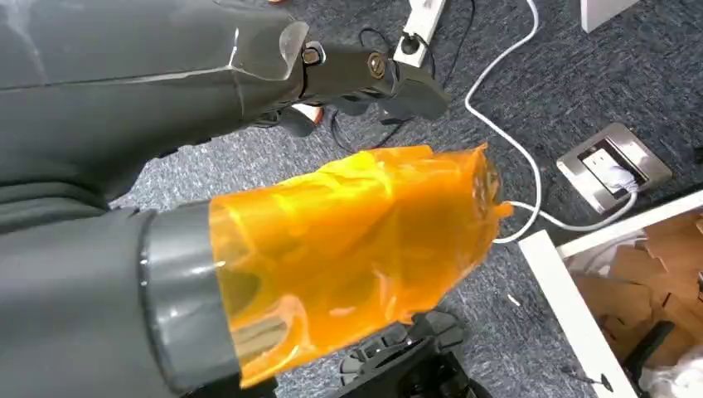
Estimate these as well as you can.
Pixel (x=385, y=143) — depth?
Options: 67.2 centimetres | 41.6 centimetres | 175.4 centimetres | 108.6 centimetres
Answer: 67.2 centimetres
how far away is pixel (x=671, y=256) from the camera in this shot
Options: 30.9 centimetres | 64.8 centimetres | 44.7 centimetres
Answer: 44.7 centimetres
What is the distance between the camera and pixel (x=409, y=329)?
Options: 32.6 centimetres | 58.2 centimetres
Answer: 58.2 centimetres
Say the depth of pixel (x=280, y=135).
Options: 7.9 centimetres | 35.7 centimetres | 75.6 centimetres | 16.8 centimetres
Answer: 75.6 centimetres
